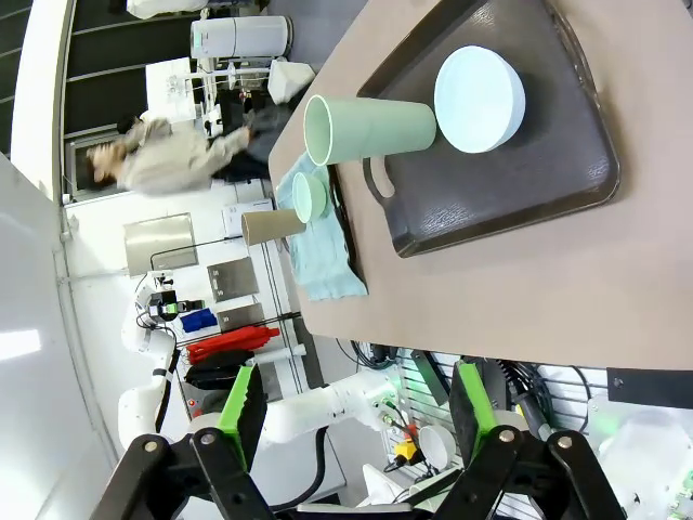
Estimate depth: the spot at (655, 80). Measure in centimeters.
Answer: 23 cm
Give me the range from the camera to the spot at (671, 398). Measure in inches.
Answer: 15 in
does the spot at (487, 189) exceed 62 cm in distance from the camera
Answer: no
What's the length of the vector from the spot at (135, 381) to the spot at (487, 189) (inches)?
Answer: 179 in
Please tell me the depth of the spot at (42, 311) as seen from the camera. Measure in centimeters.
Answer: 295 cm
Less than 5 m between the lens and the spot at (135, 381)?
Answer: yes
